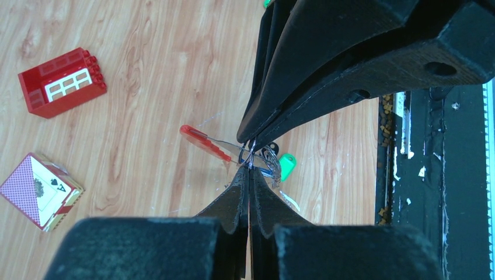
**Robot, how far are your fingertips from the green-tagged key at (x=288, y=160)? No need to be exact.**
It's 19 cm.

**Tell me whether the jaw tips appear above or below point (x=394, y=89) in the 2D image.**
In the 2D image, the jaw tips are below point (x=394, y=89).

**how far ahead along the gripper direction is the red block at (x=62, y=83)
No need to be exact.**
I'd say 23 cm.

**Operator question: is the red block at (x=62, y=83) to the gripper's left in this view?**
yes

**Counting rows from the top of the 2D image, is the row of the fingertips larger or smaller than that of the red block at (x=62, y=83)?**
The row number is larger for the fingertips.

